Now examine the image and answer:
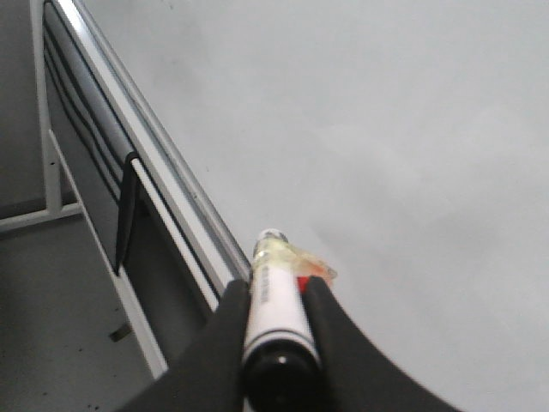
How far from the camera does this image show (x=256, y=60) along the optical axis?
296 mm

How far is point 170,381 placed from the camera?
6.8 centimetres

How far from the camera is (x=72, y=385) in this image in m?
1.032

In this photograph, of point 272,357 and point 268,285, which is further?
point 268,285

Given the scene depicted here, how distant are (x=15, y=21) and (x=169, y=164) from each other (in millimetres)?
548

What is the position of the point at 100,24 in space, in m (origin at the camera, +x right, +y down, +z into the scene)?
(-0.228, -0.222, 0.545)

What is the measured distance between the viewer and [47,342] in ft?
3.565

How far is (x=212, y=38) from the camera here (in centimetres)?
33.8

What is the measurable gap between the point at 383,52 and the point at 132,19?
0.344 metres

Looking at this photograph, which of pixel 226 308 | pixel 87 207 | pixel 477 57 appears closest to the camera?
pixel 226 308

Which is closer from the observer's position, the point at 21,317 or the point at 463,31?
the point at 463,31

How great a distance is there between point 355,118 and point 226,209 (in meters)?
0.176

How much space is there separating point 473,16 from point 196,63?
0.243m

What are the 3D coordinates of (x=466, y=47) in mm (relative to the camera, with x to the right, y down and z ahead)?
(83, -66, 186)

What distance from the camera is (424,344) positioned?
23.5 cm

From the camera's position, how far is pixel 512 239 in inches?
7.29

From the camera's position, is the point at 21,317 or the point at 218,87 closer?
the point at 218,87

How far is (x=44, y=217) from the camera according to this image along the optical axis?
4.114ft

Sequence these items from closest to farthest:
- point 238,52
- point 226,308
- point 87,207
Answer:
point 226,308, point 238,52, point 87,207

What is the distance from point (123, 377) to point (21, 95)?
2.358ft

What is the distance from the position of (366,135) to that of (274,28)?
3.94 inches

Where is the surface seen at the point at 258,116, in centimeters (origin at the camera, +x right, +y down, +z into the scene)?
(-1.4, -5.9, 30.8)

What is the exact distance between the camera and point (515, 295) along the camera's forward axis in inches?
7.41
